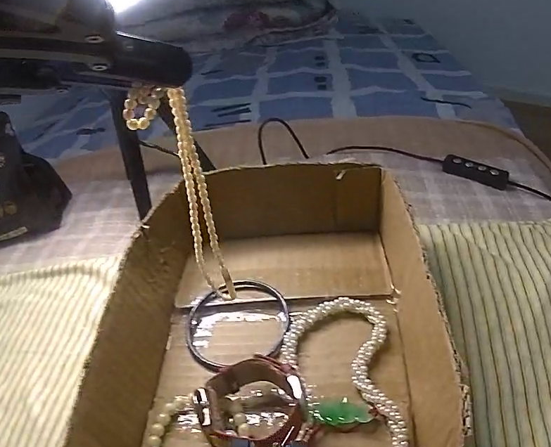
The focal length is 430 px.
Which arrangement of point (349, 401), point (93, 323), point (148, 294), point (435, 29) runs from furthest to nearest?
point (435, 29), point (93, 323), point (148, 294), point (349, 401)

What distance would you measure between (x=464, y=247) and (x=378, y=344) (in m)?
0.12

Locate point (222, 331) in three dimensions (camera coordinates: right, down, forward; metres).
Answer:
(-0.036, 0.072, 0.281)

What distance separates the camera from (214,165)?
0.49m

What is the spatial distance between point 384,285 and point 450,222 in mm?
112

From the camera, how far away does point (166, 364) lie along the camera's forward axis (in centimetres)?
26.5

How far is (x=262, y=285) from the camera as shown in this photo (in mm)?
306

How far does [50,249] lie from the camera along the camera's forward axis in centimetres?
41.3

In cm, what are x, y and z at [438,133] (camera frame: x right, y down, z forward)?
(20.2, -12.3, 51.4)

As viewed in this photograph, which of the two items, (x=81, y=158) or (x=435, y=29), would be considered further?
(x=435, y=29)

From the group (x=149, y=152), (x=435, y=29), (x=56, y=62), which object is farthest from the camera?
(x=435, y=29)

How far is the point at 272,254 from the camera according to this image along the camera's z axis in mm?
338

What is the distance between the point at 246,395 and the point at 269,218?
15.5 cm

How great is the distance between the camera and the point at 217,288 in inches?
12.27

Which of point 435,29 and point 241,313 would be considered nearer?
point 241,313

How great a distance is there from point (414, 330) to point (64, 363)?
0.25 meters

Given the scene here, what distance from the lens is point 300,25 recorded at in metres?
1.06

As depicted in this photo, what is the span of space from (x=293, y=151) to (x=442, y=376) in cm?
35.3

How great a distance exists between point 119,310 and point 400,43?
1036 mm

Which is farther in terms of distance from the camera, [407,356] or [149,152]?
[149,152]

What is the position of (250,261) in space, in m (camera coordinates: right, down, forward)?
(-0.019, 0.029, 0.334)

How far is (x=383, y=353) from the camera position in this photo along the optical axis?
0.823ft

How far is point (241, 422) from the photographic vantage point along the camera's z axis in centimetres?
21.4
